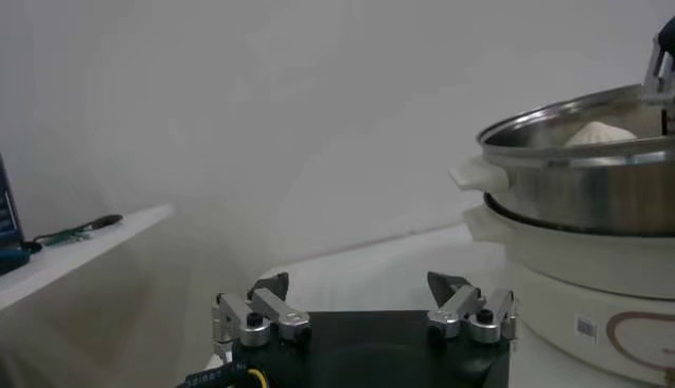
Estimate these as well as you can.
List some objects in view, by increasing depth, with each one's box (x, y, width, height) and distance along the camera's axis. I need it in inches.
- white electric cooker: [450, 18, 225, 368]; 10.4 in
- metal steamer pot: [450, 85, 225, 152]; 11.8 in
- black laptop: [0, 156, 30, 119]; 18.7 in

